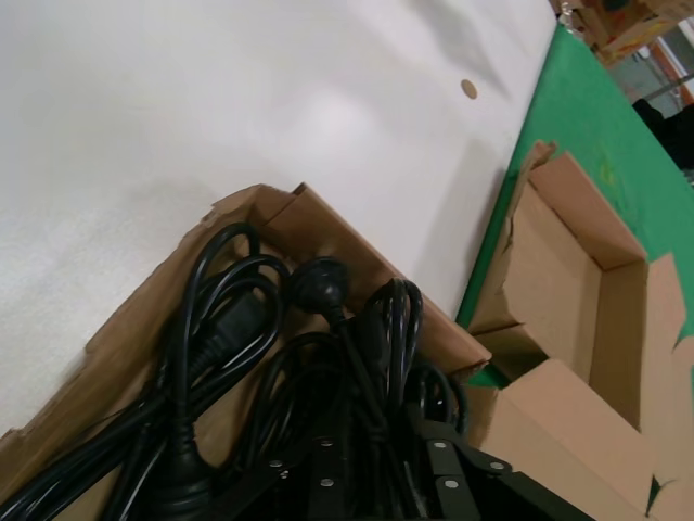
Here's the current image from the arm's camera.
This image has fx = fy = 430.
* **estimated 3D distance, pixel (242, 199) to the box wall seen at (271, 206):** 2.1 cm
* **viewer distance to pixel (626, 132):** 75.7 cm
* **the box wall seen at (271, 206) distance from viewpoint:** 24.9 cm
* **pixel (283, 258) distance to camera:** 27.5 cm
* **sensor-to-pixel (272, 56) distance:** 34.4 cm
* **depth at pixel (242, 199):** 23.4 cm
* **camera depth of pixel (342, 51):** 39.4 cm
